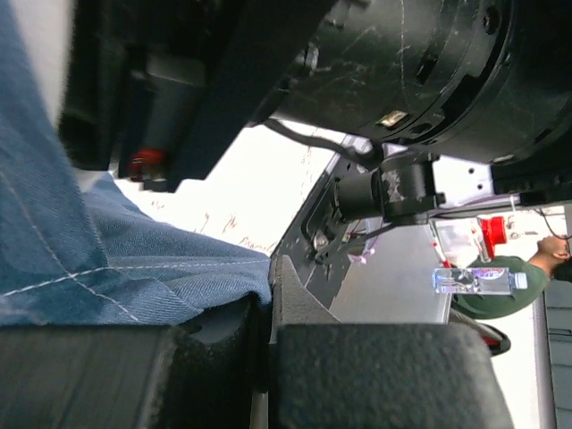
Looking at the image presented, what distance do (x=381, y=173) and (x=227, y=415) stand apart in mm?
412

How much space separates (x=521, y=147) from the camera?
112 mm

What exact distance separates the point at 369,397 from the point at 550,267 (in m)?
2.253

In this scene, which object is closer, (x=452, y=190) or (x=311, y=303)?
(x=311, y=303)

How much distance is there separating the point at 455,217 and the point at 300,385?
819 mm

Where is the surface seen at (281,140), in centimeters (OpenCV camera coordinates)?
(-1.0, -9.1, 40.9)

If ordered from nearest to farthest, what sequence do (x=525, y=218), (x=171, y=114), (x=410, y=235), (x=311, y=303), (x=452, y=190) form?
(x=171, y=114)
(x=311, y=303)
(x=452, y=190)
(x=410, y=235)
(x=525, y=218)

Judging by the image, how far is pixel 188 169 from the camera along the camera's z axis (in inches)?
3.40

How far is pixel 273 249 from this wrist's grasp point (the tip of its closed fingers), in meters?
0.231

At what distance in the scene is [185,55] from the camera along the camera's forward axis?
0.203ft

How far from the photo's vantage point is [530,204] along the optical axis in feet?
0.492

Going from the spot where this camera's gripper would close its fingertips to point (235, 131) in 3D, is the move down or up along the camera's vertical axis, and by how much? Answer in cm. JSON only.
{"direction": "up", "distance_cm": 3.7}

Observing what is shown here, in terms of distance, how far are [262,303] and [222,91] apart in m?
0.054

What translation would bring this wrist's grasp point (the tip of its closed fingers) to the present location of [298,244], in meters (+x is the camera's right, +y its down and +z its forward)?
(0.017, 0.011, 0.261)

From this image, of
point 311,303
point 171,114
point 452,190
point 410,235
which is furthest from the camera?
point 410,235

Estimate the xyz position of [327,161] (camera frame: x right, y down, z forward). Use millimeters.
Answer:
(53, -80, 487)

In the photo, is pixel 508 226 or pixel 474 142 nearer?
pixel 474 142

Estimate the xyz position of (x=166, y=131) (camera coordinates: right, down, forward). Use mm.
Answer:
(-26, -19, 74)

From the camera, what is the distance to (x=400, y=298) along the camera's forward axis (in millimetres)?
647

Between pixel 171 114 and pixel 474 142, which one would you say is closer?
pixel 171 114

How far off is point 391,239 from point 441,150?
0.547 meters

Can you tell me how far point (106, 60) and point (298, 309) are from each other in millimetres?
66

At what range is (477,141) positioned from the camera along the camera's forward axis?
0.346 ft

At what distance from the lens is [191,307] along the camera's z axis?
0.094 m

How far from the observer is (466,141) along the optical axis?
0.345 feet

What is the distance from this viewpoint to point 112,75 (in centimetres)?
6.5

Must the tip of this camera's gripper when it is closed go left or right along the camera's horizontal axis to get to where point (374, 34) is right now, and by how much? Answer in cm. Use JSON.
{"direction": "right", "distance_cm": 2.4}
